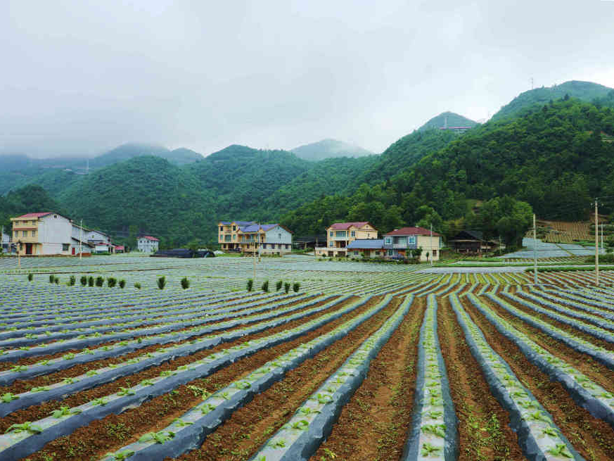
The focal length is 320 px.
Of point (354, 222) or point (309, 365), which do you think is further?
point (354, 222)

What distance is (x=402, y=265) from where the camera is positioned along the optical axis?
46.0 m

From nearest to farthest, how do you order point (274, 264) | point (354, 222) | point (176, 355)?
point (176, 355) → point (274, 264) → point (354, 222)

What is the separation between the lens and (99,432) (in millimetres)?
3506

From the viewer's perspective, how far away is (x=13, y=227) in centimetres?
5049

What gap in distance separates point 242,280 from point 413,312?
14.0 m

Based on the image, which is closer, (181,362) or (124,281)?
(181,362)

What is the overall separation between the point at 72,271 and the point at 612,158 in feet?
355

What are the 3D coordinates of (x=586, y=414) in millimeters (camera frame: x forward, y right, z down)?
(4193, 3740, 2469)

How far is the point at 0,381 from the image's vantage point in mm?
4456

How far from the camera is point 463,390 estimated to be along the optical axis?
17.2 feet

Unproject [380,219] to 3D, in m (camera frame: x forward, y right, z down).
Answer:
(75.32, 17.58, -2.43)

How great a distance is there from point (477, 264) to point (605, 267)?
12.3 meters

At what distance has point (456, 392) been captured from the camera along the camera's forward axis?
16.8ft

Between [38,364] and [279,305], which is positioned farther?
[279,305]

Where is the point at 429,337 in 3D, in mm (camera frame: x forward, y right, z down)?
(8427, 3264, 2849)

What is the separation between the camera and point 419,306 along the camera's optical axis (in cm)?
1437

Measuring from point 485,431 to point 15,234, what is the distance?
219 ft

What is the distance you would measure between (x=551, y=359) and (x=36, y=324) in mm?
11564

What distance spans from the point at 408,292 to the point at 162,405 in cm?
1806

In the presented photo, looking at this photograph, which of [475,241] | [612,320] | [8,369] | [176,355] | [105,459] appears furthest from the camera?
[475,241]

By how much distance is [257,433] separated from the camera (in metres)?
3.85

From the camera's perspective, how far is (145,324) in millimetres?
8540
